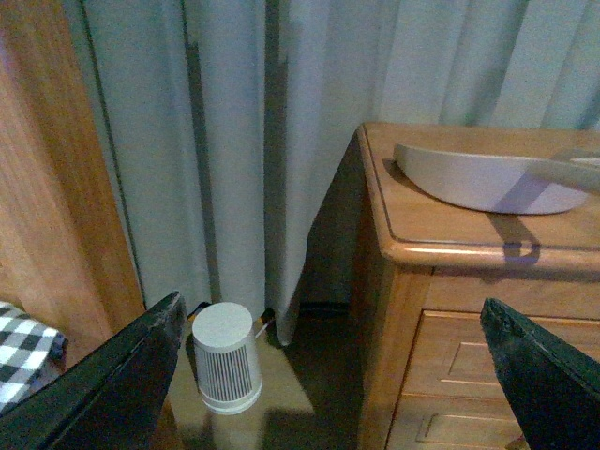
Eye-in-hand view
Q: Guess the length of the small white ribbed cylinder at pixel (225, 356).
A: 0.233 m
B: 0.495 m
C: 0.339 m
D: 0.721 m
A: A
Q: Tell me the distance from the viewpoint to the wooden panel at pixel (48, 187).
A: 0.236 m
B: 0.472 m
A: A
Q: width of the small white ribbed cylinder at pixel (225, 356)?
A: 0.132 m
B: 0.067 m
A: A
